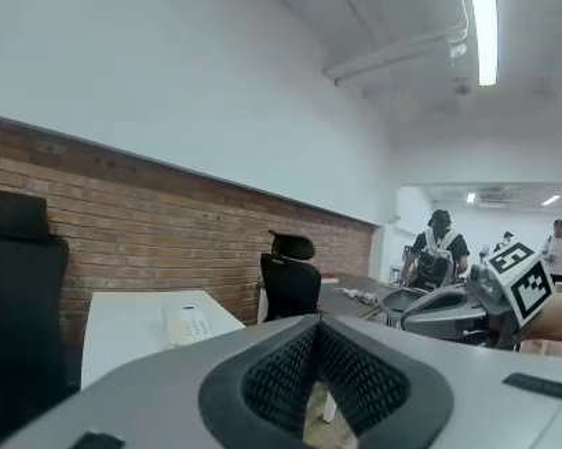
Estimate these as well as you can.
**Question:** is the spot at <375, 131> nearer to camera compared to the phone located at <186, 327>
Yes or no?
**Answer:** No.

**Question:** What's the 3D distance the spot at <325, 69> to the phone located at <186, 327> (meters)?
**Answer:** The distance is about 2.377 meters.

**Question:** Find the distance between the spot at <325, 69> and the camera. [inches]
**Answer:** Somewhere near 70.3 inches.

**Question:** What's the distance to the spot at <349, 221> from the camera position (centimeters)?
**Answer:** Somewhere near 256.1 centimeters.

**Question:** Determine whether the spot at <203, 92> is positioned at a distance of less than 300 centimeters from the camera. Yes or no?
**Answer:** Yes.

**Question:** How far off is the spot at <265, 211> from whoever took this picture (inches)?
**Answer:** The spot at <265, 211> sits about 64.0 inches away.

